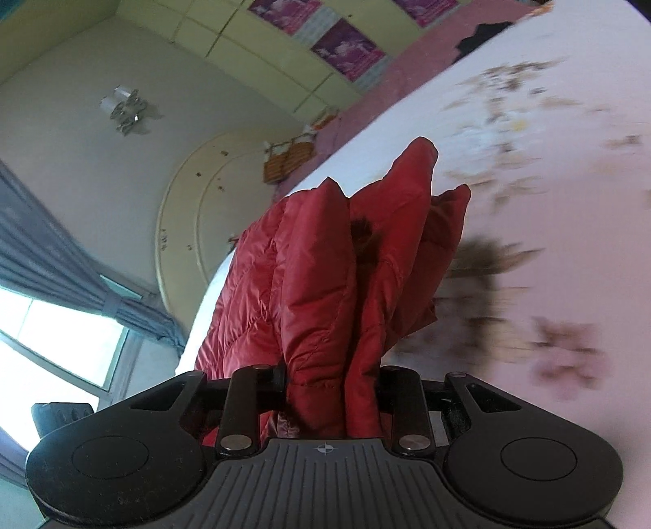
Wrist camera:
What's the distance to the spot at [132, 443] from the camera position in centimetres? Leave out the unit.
4.8

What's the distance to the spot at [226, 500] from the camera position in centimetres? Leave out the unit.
4.0

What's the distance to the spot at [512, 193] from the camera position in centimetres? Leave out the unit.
23.3

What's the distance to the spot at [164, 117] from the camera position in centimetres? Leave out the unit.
155.1

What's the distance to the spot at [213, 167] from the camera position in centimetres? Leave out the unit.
164.2

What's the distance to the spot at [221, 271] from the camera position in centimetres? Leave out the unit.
98.1

